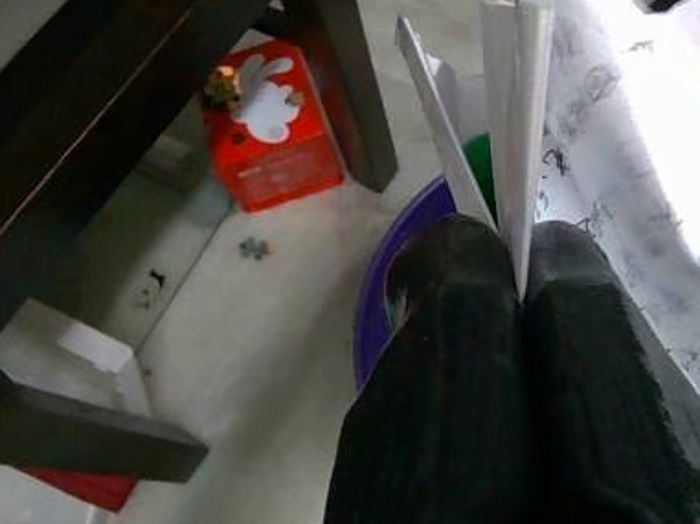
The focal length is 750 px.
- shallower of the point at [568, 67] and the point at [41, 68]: The point at [568, 67].
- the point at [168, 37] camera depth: 15.1 inches.
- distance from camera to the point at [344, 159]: 30.8 inches.
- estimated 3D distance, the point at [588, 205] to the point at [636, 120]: 0.7 inches.
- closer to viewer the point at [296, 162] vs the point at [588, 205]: The point at [588, 205].
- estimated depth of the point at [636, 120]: 4.1 inches.
